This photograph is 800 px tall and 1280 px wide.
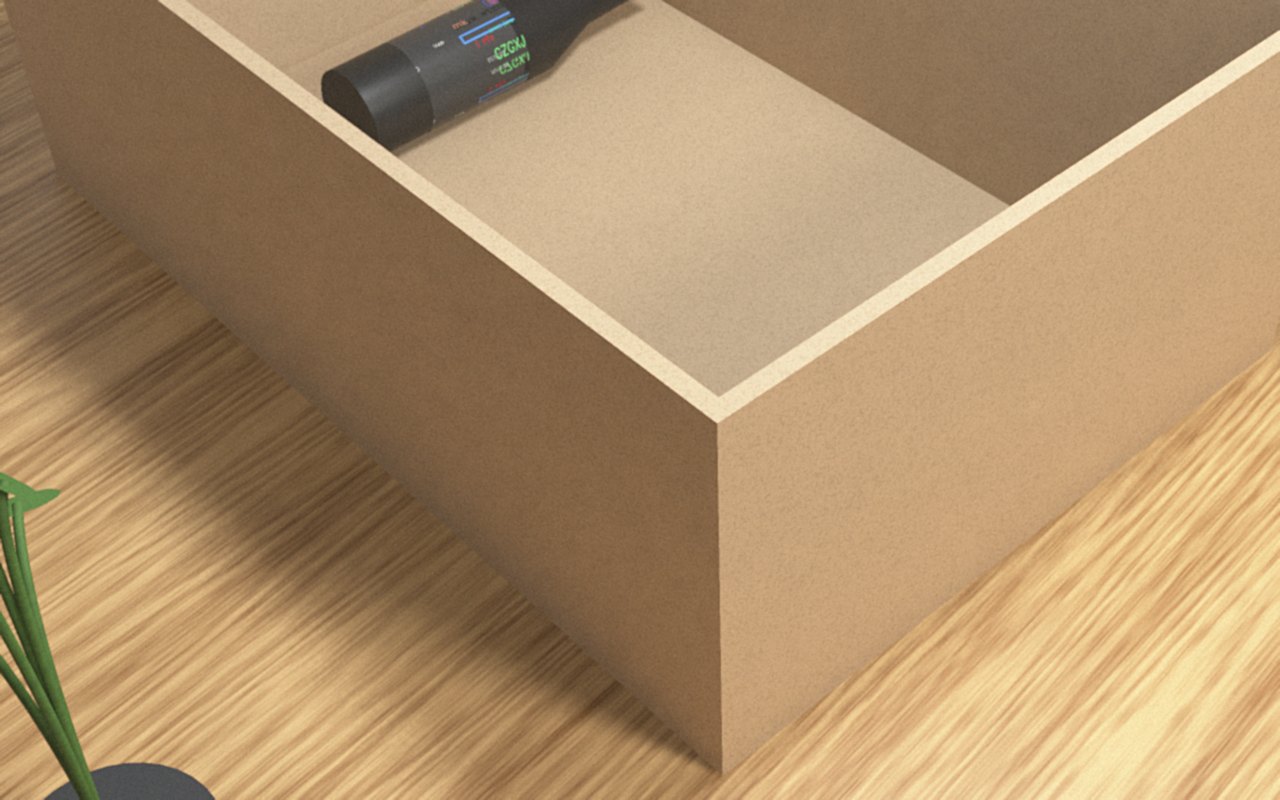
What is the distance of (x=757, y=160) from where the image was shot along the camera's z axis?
115.5cm

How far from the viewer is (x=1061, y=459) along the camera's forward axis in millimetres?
913

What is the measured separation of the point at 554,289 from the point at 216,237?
0.327 m

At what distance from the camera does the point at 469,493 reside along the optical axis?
91.1 cm

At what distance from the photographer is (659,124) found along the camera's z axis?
1185 mm

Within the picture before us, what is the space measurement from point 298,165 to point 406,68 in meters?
0.283

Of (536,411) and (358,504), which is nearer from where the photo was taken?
(536,411)

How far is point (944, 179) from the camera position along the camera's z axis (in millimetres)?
1135

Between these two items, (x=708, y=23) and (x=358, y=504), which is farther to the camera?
(x=708, y=23)

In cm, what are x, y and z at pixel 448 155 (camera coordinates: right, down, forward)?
(-11.7, -14.9, 117.1)

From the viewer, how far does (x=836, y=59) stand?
1172 mm

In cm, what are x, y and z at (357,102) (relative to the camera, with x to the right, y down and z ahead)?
(-16.7, -17.6, 113.5)

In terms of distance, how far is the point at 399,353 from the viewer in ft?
2.926

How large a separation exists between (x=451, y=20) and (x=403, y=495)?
342mm

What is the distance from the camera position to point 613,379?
0.736 meters

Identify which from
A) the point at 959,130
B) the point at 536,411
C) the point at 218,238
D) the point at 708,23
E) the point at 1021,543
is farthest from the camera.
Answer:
the point at 708,23

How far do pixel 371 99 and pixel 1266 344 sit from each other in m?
0.524

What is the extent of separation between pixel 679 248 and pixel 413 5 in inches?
12.36

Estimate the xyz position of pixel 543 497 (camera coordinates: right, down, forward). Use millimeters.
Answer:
(-43, 43, 845)

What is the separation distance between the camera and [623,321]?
3.465 ft

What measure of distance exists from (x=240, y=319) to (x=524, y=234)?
0.174 meters

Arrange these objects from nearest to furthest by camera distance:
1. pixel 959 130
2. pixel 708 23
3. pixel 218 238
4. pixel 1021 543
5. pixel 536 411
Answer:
pixel 536 411
pixel 1021 543
pixel 218 238
pixel 959 130
pixel 708 23

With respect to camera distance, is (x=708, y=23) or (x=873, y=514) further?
(x=708, y=23)
